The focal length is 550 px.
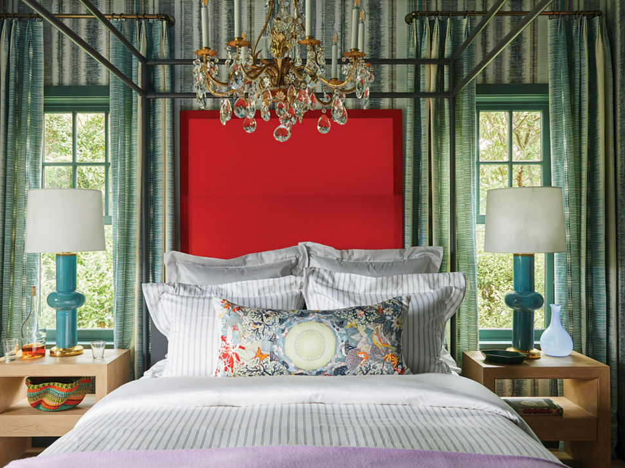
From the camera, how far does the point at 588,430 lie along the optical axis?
271 cm

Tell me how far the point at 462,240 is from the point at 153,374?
185 cm

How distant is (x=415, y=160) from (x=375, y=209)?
15.2 inches

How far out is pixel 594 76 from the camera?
329cm

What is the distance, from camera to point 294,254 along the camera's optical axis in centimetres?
302

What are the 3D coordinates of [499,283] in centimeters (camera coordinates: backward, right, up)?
(-353, 119, -32)

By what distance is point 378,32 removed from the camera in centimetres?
334

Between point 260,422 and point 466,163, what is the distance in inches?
83.8

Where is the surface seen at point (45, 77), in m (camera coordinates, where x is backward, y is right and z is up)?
(-3.35, -1.63, 0.96)

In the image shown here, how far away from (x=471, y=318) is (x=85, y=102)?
8.78 ft

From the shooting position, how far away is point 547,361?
280 centimetres

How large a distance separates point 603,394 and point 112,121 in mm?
3018

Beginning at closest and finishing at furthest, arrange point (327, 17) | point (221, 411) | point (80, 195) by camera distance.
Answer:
point (221, 411)
point (80, 195)
point (327, 17)

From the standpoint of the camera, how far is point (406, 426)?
1709mm

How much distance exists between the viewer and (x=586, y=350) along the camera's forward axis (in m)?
3.25

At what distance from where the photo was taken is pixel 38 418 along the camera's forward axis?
2.69 m

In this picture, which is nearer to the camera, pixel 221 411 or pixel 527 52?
pixel 221 411

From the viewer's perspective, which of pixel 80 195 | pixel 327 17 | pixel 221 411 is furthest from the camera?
pixel 327 17

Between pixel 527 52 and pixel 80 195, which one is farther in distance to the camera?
pixel 527 52

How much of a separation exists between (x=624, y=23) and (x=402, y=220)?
5.55 ft

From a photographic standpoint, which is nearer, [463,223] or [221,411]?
[221,411]

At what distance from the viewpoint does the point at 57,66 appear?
11.0 feet

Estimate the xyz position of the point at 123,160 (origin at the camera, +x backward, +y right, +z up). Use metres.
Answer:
(-3.24, -1.11, 0.43)
